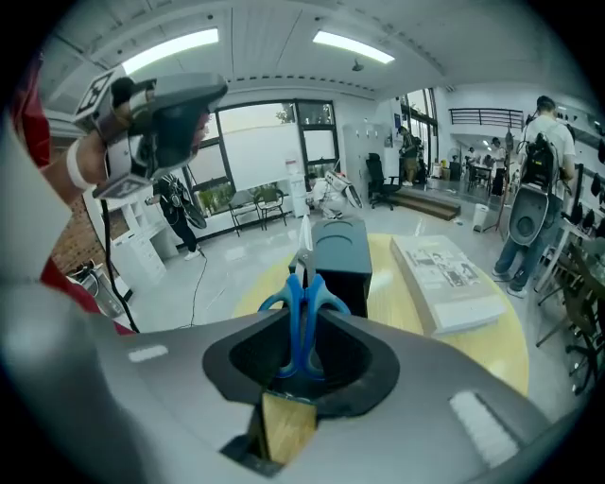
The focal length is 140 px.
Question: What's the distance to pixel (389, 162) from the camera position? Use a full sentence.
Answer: By my estimate, pixel (389, 162) is 9.3 ft from the camera.

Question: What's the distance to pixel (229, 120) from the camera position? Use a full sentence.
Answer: By my estimate, pixel (229, 120) is 7.0 ft from the camera.

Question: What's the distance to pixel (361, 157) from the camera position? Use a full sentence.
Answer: By my estimate, pixel (361, 157) is 8.5 ft from the camera.

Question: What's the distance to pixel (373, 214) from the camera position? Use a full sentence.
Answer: By my estimate, pixel (373, 214) is 7.9 ft from the camera.

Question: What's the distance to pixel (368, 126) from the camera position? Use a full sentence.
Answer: By my estimate, pixel (368, 126) is 7.8 ft from the camera.

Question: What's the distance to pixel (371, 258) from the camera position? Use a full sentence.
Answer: By my estimate, pixel (371, 258) is 1.2 ft from the camera.

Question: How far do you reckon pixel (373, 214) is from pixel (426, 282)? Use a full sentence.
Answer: The real-world distance between pixel (373, 214) and pixel (426, 282) is approximately 8.2 ft.

